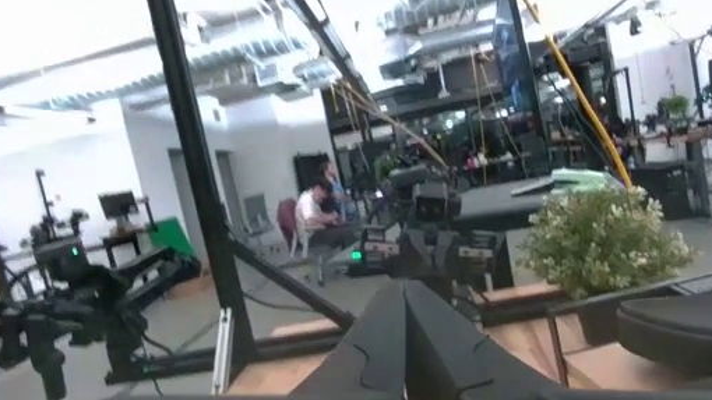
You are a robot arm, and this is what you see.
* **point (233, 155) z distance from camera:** 526.5 centimetres
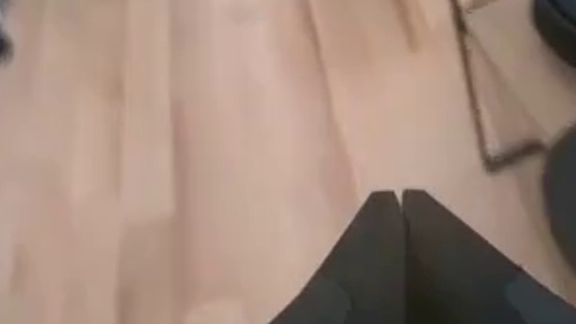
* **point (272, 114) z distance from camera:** 52.2 centimetres
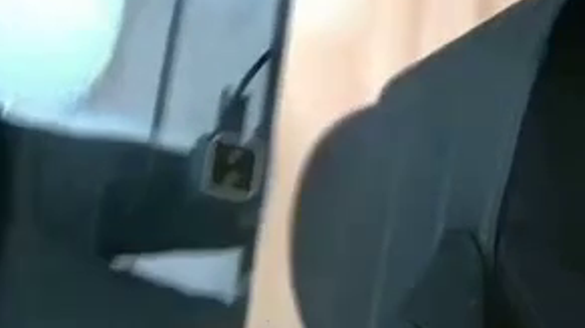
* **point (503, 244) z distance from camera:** 9.3 centimetres
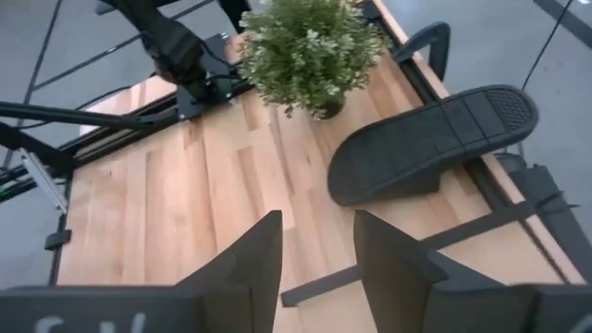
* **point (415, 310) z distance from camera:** 6.4 centimetres
